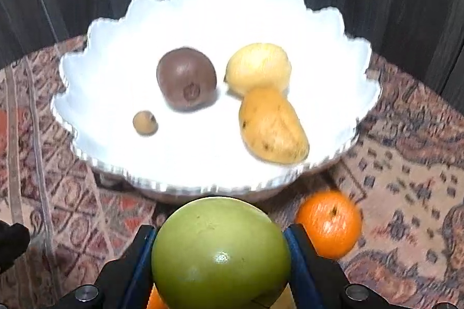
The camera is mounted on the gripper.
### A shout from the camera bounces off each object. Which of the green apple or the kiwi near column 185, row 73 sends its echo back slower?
the kiwi

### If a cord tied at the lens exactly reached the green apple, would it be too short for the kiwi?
yes

